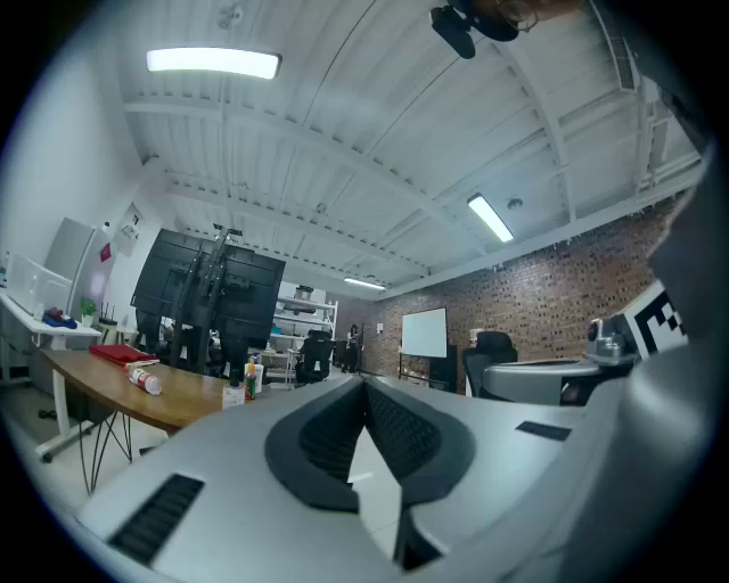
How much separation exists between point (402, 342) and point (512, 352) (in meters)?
2.937

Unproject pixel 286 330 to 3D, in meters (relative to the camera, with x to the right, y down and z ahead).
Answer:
(-2.458, 1.472, 5.230)

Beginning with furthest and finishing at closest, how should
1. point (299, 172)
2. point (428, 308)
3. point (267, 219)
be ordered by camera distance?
point (428, 308) > point (267, 219) > point (299, 172)

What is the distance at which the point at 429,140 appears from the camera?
1518 mm

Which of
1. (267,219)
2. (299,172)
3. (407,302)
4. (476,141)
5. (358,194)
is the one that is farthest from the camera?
(407,302)

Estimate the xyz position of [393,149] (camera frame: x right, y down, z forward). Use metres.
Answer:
(0.361, -1.581, 1.688)

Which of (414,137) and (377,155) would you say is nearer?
(414,137)

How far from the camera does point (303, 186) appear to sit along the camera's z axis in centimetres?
226.1

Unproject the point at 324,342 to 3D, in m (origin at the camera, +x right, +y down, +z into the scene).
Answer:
(-0.701, 1.038, 3.025)

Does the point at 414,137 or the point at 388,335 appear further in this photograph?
the point at 388,335

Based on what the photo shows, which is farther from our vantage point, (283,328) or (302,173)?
(283,328)

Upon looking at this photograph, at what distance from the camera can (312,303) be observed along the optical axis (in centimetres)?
431.9

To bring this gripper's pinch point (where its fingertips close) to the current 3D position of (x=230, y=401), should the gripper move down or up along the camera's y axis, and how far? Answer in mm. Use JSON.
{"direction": "down", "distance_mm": 338}

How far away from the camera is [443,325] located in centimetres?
312.5

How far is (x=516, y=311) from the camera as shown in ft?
8.328

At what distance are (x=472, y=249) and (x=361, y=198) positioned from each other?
274.5 centimetres

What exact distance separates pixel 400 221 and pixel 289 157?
2002 millimetres

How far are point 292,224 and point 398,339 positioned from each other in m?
4.118

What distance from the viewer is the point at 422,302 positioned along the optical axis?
4.583m

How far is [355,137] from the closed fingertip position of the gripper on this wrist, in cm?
224.6

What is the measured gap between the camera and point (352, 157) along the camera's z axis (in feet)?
5.512

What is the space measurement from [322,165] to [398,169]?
964 millimetres

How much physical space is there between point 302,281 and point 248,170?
3395 mm

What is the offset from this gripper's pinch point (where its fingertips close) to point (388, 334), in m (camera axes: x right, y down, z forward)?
(0.834, 1.500, 5.222)

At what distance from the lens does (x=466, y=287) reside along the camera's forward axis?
11.679ft

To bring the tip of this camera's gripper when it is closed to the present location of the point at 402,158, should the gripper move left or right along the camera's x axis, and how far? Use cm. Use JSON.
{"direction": "right", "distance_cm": 48.0}

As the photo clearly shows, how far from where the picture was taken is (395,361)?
4.767m
